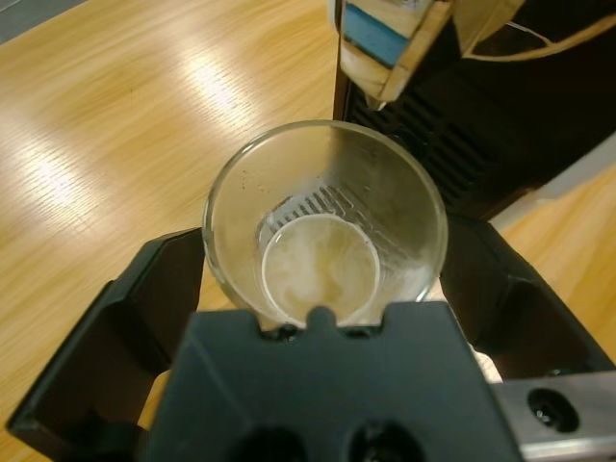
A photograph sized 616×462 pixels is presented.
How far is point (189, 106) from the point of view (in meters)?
0.234

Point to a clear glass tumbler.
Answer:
(326, 197)

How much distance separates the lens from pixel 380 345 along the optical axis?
0.051 metres

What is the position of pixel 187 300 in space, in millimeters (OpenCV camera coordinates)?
(-44, 18, 100)

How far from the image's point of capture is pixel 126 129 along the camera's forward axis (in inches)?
8.86

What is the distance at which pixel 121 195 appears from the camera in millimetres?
206

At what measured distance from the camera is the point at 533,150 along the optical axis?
78 millimetres

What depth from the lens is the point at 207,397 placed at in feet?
0.147

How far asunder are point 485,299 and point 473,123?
0.052 metres

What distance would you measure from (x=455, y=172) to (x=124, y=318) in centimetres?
11.5

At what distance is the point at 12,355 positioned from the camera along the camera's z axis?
0.551 feet

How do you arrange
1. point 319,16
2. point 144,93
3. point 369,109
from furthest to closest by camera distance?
point 319,16 → point 144,93 → point 369,109

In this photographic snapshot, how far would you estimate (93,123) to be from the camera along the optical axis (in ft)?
0.742

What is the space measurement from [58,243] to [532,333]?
0.261 metres

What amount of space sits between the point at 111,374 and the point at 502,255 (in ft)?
0.349

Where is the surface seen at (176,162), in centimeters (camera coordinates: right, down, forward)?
(-10.5, -6.6, 21.7)

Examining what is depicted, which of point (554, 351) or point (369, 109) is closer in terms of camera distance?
point (554, 351)

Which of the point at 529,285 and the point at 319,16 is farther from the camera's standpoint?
the point at 319,16
